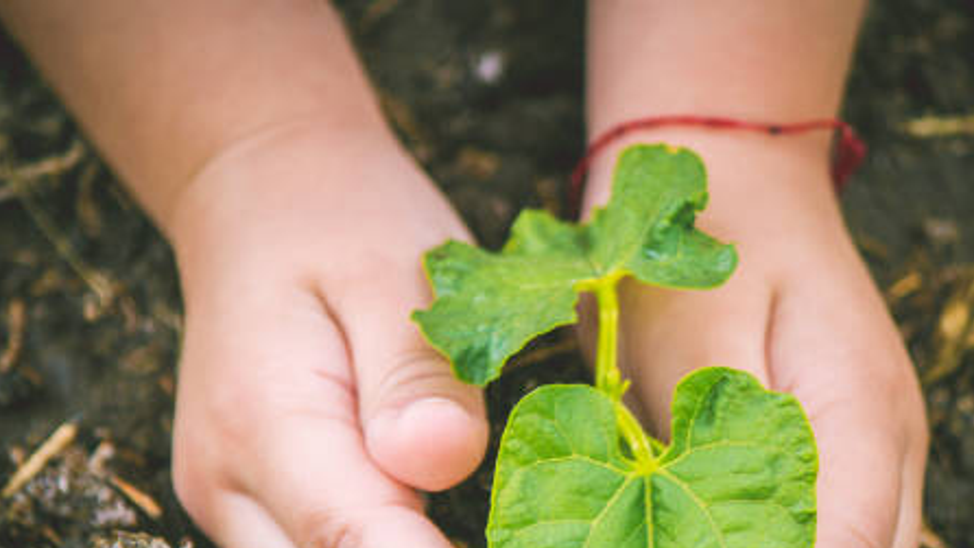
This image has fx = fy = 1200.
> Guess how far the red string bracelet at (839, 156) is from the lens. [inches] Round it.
about 10 in
